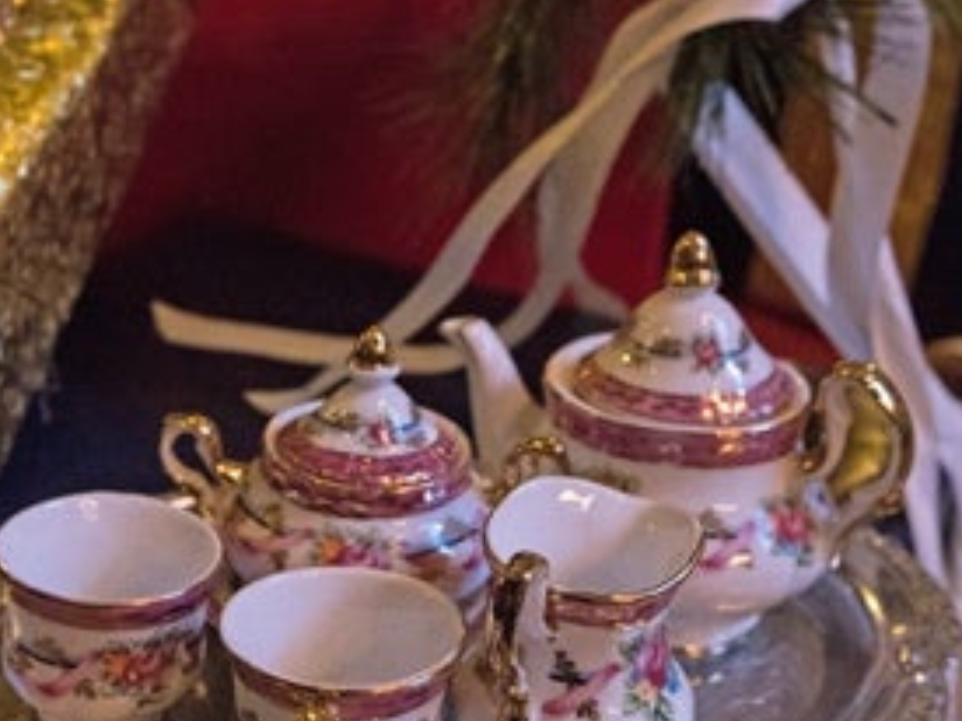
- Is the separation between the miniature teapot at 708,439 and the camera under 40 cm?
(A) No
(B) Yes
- A
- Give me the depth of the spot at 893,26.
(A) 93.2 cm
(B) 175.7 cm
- A
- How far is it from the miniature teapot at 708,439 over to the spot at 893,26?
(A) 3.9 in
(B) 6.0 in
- B
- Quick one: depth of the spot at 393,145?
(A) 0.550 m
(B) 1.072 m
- B
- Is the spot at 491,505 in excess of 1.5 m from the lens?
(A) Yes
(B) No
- B
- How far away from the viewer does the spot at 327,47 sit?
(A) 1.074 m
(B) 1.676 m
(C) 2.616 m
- A
